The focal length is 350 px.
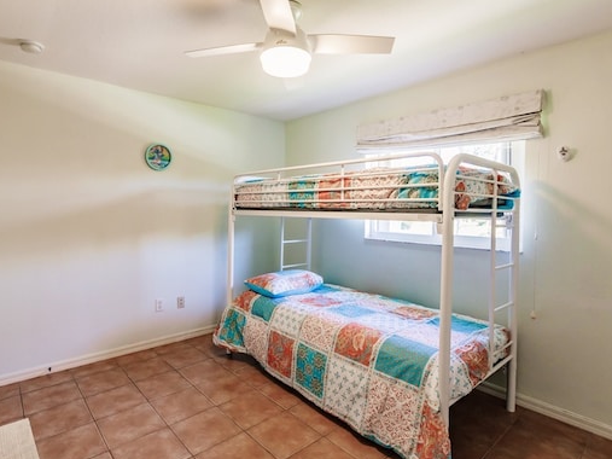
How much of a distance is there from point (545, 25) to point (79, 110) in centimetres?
322

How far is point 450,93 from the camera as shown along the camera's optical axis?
272 centimetres

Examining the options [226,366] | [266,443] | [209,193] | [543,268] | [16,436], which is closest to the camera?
[16,436]

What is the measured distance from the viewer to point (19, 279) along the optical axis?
247cm

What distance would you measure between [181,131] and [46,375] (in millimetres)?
2313

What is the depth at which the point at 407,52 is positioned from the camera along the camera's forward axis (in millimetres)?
2321

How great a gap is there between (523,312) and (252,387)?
6.28 ft

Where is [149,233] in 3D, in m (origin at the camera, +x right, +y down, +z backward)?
(-1.44, 0.04, -3.11)

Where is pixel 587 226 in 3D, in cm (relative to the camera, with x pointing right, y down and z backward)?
(165, -2, -220)

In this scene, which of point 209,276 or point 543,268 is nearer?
point 543,268

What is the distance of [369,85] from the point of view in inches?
115

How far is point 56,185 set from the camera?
8.52 feet

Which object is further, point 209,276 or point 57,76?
point 209,276

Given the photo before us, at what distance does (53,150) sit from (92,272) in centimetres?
101

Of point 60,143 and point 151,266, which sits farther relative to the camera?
point 151,266

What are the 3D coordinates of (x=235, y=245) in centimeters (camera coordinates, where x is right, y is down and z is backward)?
(-76, 17, -375)

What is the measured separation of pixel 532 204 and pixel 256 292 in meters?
2.10

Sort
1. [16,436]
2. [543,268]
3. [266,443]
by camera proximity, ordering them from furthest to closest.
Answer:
[543,268] > [266,443] > [16,436]

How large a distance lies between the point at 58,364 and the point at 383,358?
2475 mm

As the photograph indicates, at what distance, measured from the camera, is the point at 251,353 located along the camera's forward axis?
2794 mm

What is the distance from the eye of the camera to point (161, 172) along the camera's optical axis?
3.16 m

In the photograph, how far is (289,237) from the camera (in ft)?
13.2

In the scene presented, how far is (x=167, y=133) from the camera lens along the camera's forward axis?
3.19m
